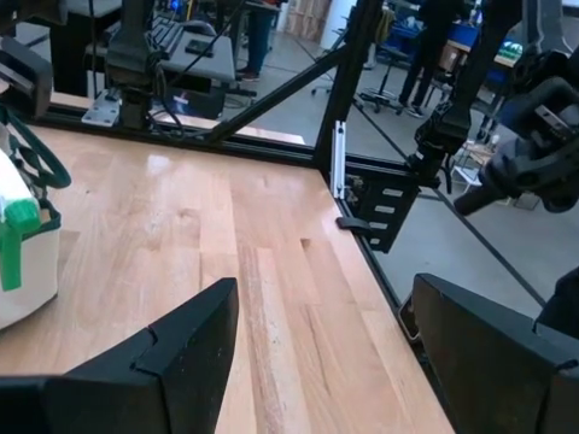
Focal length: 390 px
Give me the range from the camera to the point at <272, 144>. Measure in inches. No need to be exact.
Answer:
Estimated at 31 in.
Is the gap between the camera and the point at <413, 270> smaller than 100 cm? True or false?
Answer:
false
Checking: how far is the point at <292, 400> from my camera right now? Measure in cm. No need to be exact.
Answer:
Maybe 33 cm.
